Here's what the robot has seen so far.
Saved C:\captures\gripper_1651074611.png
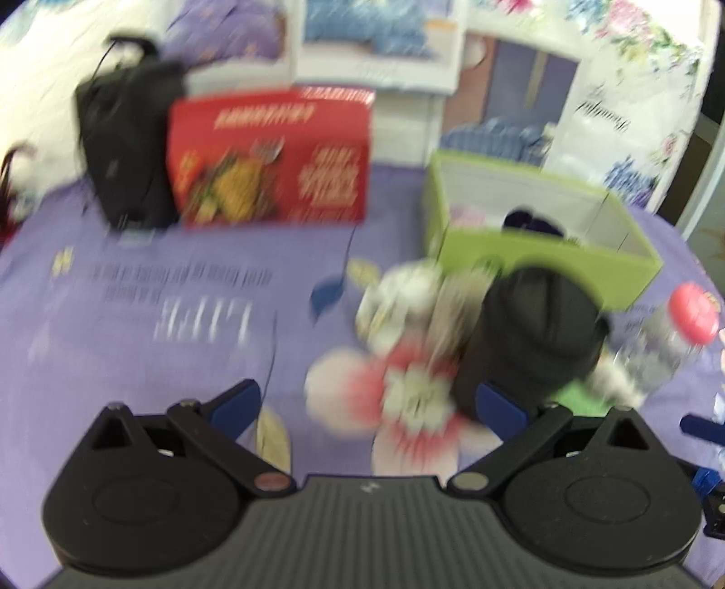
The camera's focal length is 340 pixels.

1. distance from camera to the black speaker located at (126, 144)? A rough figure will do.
~27 cm
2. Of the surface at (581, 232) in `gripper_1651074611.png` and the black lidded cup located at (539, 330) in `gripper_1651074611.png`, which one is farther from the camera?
The surface at (581, 232) in `gripper_1651074611.png`
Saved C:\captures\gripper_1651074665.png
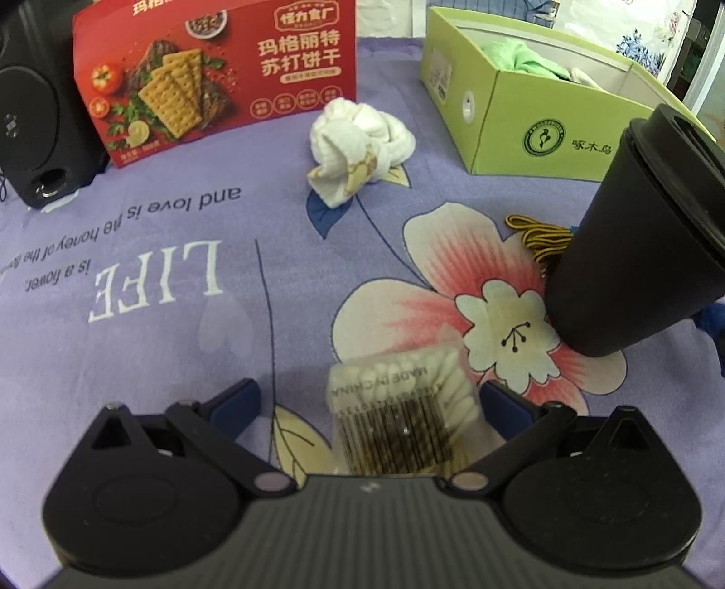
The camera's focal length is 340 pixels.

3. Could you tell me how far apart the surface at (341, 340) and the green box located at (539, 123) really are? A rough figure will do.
~19 cm
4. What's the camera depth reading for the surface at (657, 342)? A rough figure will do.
~16 cm
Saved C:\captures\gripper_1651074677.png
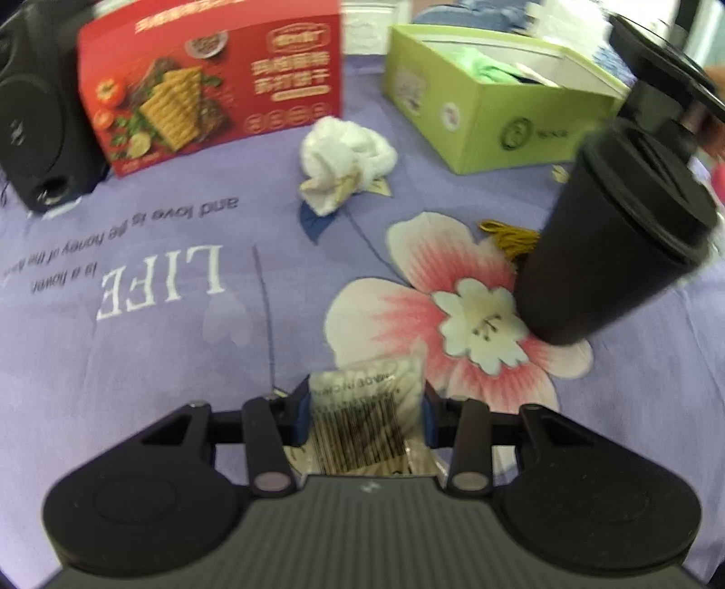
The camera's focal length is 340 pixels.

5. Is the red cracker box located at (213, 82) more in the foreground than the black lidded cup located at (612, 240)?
No
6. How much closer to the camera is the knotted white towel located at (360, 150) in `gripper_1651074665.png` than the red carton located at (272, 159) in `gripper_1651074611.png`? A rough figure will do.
17 cm
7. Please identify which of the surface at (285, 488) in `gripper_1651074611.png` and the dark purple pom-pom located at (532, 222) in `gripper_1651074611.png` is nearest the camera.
The surface at (285, 488) in `gripper_1651074611.png`
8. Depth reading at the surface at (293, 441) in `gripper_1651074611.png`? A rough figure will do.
~22 cm
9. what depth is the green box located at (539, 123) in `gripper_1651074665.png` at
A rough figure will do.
~18 cm
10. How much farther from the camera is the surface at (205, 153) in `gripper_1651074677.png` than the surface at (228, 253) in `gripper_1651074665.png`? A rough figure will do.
8 cm
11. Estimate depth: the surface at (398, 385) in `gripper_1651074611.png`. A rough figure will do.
~26 cm
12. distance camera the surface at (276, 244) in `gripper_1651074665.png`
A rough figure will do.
~18 cm
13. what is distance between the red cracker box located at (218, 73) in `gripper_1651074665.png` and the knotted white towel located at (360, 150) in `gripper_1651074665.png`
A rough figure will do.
~15 cm
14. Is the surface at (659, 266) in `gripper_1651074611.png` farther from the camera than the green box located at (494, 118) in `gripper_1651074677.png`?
Yes
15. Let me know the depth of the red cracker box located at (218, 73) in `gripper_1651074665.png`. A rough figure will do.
~20 cm
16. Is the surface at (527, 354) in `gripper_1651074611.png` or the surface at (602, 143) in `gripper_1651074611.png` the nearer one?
The surface at (527, 354) in `gripper_1651074611.png`
